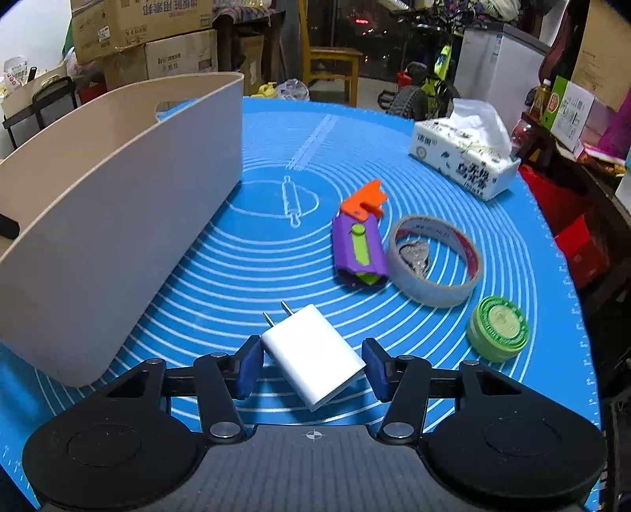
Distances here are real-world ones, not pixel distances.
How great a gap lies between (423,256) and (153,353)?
0.713ft

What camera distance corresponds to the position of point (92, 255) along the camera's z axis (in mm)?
118

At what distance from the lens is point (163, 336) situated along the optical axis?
0.180 m

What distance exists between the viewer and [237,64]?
111.6 cm

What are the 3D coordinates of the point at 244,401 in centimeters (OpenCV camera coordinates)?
(-4.0, 7.2, 15.8)

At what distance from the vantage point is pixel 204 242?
24.2 centimetres

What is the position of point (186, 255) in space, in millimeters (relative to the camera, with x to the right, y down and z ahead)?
(-107, -18, 231)

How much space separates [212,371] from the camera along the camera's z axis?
0.085 m

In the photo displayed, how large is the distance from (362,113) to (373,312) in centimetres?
43.4

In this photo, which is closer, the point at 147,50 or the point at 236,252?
the point at 236,252

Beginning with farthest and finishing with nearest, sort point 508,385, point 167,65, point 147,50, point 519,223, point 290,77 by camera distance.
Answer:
point 290,77 → point 167,65 → point 147,50 → point 519,223 → point 508,385

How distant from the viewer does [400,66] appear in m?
2.369

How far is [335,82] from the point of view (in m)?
2.312

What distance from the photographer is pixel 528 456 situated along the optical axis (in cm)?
3.9

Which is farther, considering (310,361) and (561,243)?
(561,243)

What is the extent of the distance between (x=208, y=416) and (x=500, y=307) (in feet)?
0.676

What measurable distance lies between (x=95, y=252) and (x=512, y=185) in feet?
1.607

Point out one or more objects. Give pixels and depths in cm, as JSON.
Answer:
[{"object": "white charger plug", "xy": [312, 355], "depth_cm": 13.0}, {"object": "green tin", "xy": [498, 323], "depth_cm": 17.7}, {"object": "blue mat", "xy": [237, 268], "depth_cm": 22.5}, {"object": "tissue pack", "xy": [465, 158], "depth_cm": 30.3}, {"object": "tape roll", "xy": [434, 260], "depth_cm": 24.1}, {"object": "key", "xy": [414, 254], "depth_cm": 23.5}]
